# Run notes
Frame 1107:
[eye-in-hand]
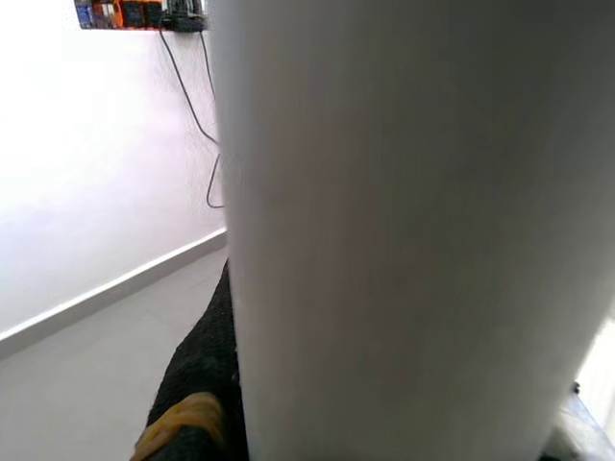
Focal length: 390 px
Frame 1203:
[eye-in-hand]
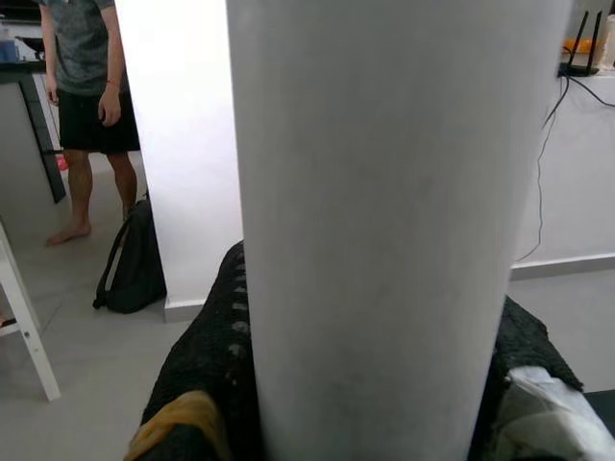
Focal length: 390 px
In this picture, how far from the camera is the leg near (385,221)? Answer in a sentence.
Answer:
The distance between the lens and the leg near (385,221) is 51mm.
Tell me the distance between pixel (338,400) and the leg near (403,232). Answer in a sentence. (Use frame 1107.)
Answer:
A straight line from pixel (338,400) to the leg near (403,232) would be 30mm long.
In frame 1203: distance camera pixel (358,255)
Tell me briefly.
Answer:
The camera sees pixel (358,255) at a depth of 53mm.
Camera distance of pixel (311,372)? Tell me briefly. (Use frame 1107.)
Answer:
The distance from the camera to pixel (311,372) is 60mm.
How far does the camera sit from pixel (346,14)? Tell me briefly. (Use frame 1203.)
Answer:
Along the camera's viewing axis, pixel (346,14) is 43mm out.
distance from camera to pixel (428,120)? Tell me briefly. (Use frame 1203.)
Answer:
The scene depth at pixel (428,120) is 46mm.
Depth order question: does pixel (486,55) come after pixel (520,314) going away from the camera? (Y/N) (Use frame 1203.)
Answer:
N.
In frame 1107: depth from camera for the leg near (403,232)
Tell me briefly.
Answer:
The leg near (403,232) sits 49mm from the camera.
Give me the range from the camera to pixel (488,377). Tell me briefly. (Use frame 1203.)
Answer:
In camera coordinates, pixel (488,377) has a depth of 62mm.
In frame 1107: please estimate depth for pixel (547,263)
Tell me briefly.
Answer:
The range from the camera to pixel (547,263) is 50mm.
